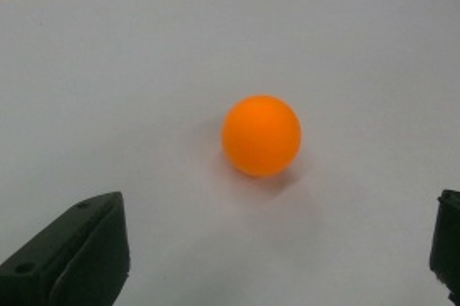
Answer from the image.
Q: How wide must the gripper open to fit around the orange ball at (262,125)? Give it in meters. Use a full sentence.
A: The width of the orange ball at (262,125) is 0.038m.
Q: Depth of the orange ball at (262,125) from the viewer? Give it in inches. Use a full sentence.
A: The orange ball at (262,125) has a depth from the camera of 6.6in.
